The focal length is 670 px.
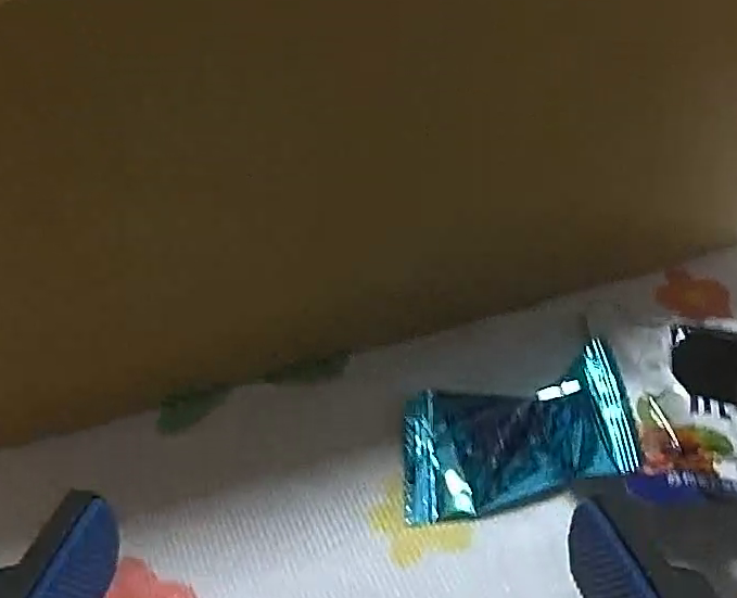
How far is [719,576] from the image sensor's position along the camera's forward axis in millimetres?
147

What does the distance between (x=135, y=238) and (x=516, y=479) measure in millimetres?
110

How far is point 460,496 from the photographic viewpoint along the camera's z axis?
0.535 ft

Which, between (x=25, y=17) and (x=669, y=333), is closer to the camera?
(x=25, y=17)

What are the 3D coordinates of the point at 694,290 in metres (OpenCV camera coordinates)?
(0.123, -0.004, 0.231)

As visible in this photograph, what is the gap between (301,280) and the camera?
6.67 inches

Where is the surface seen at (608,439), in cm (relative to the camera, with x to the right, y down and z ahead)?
(6.1, 3.5, 15.8)

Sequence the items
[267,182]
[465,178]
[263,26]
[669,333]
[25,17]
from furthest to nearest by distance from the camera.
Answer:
[669,333], [465,178], [267,182], [263,26], [25,17]

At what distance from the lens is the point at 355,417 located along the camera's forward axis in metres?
0.184

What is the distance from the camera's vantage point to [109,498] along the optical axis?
160 mm

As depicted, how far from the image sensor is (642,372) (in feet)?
0.582

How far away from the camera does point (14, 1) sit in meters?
0.094

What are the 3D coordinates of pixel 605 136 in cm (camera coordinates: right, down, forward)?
(6.6, -4.6, 17.5)

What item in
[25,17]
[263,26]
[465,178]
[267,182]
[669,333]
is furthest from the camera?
[669,333]

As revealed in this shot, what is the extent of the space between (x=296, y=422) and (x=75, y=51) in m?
0.115

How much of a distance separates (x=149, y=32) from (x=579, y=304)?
0.166 metres

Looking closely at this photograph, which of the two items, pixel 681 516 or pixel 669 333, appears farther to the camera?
pixel 669 333

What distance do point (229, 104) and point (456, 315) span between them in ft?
0.351

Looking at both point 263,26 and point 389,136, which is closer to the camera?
point 263,26

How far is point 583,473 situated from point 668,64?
0.114m

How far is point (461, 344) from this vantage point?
20.6cm

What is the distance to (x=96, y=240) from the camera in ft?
0.443

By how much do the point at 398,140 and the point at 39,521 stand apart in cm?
13.2
